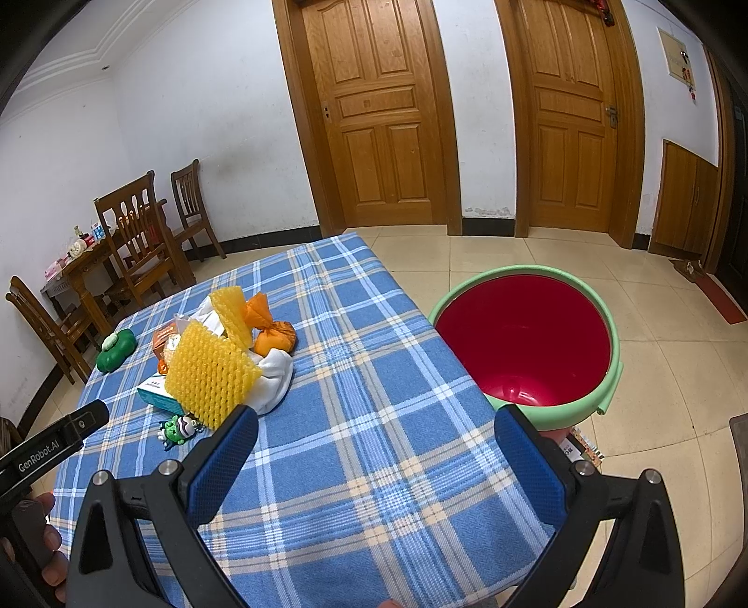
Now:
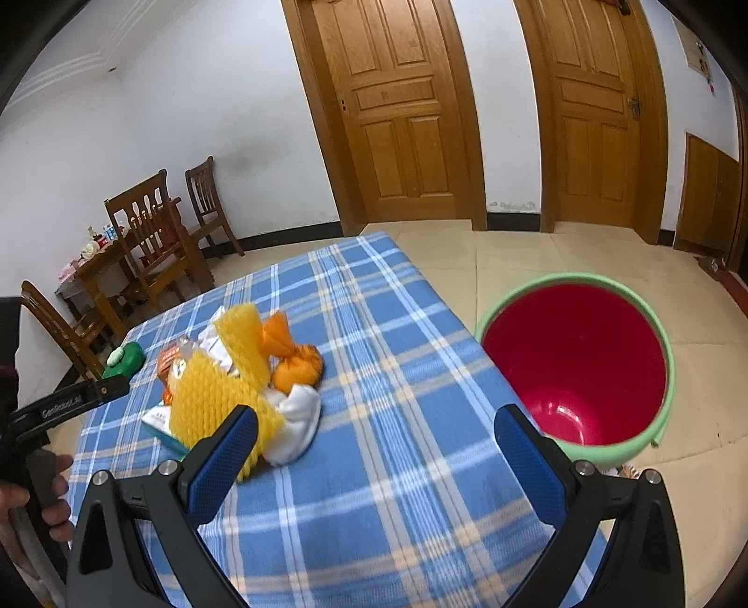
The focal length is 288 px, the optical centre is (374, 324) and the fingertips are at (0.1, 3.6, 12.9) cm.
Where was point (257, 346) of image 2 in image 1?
[242, 316]
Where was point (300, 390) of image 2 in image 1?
[276, 352]
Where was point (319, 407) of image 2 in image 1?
[291, 369]
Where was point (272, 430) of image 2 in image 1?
[252, 380]
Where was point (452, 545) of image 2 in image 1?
[398, 476]
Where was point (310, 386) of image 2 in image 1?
[284, 351]
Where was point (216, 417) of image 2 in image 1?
[207, 372]
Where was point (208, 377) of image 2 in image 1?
[202, 338]
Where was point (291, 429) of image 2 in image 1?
[268, 383]
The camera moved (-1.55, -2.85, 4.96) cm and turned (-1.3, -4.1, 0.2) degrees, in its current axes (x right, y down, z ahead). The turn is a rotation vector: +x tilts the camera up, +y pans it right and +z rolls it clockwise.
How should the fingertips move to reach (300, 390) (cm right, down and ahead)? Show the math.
Same point in image 1: (276, 352)
Lens distortion: small
Without the rotation = (276, 352) rotated by (1.3, 4.1, -0.2) degrees = (299, 345)
Disparity in y = 345 - 390 = -45 px
Pixels from centre = 345 - 324 = 21 px
Depth = (focal length * move down - pixels from centre * move ahead) / disparity = (288 * (-2.85) - 21 * 4.96) / (-45) = (-820.8 - 104.16) / (-45) = -924.96 / (-45) = 20.6 cm
Right of the camera ≈ -5.6 cm
Down from the camera ≈ 4.9 cm
Offset = (right, down, depth) - fingertips = (-5.6, 4.9, 20.6) - (0.1, 3.6, 12.9) = (-5.7, 1.3, 7.7) cm
Between the fingers? no
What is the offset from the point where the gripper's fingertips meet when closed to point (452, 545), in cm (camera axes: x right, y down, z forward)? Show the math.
Same point in image 1: (398, 476)
Lens distortion: too large to triangulate
Depth by eye ≈ 12.3 cm
Right of the camera ≈ 4.4 cm
Down from the camera ≈ 12.5 cm
Offset = (right, down, depth) - fingertips = (4.4, 12.5, 12.3) - (0.1, 3.6, 12.9) = (4.3, 8.9, -0.6) cm
Between the fingers? no
